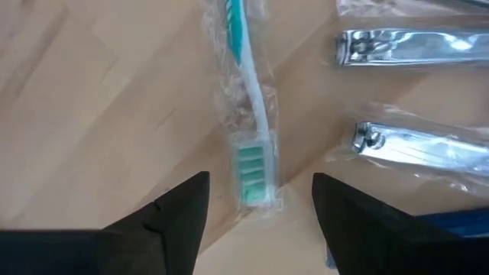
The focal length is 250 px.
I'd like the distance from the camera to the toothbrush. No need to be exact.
It's about 4 in away.
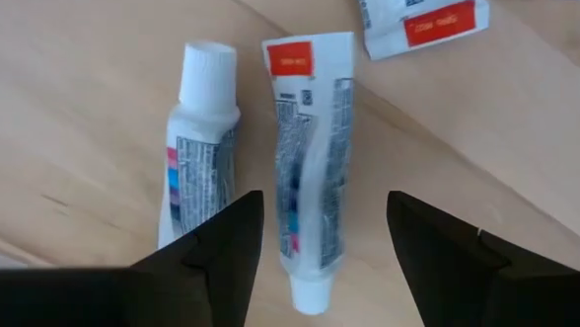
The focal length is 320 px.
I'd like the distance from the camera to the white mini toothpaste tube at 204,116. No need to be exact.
It's about 4 in away.
